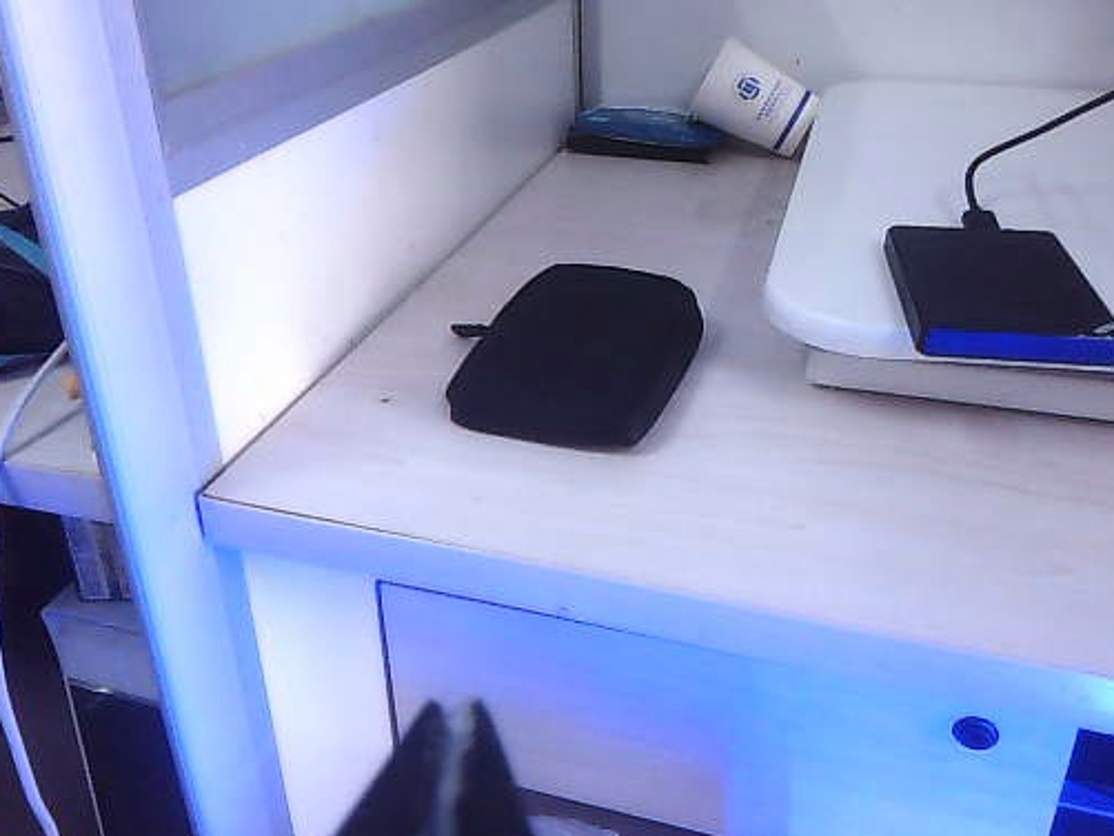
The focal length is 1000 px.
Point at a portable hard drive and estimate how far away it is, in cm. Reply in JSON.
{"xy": [986, 296], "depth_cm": 44.6}
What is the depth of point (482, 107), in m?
0.713
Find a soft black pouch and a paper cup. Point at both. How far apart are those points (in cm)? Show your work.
Soft black pouch: at (580, 362), depth ~ 49.6 cm
Paper cup: at (748, 98), depth ~ 82.6 cm
Difference across the image ~ 25.0 cm
Depth difference = 82.6 - 49.6 = 33.0 cm
Straight-line distance = sqrt(difference across the image**2 + depth difference**2) = sqrt(25.0**2 + 33.0**2) = 41.4 cm
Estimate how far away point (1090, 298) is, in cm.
44.0
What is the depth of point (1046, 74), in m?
0.815
